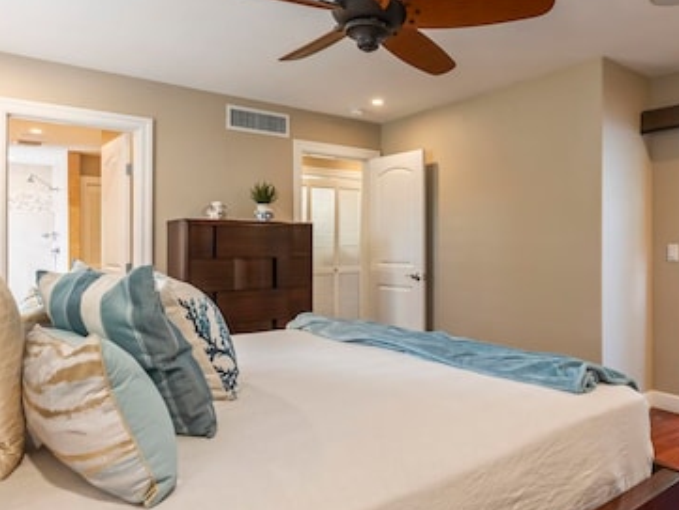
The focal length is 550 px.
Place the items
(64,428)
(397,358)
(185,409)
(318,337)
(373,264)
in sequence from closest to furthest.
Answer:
(64,428) → (185,409) → (397,358) → (318,337) → (373,264)

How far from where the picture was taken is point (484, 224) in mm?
4268

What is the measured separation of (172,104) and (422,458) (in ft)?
12.3

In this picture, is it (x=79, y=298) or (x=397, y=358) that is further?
(x=397, y=358)

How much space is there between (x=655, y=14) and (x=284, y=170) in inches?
118

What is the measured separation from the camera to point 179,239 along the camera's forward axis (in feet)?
13.3

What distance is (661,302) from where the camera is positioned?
12.1 feet

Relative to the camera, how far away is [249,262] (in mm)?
4234

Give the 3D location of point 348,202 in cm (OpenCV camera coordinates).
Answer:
(13, -55, 579)

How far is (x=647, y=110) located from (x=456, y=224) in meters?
1.66

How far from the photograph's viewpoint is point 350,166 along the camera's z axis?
5.93 meters

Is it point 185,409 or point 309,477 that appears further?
point 185,409

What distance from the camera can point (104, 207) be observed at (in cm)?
476

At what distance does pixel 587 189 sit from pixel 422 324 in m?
1.82

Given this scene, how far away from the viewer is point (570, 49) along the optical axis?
10.8 feet

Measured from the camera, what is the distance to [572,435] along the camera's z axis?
138cm

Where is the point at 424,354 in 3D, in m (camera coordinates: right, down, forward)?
(0.35, 0.40, 2.16)

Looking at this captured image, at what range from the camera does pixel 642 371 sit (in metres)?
3.65

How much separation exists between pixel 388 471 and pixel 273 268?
3.28 metres

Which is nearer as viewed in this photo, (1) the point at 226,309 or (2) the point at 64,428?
(2) the point at 64,428

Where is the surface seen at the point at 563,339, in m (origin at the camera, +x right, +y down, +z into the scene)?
(1.56, 0.59, 3.61)

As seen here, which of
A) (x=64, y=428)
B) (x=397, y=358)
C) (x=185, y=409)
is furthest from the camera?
(x=397, y=358)

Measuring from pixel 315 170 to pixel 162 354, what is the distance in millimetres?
4510
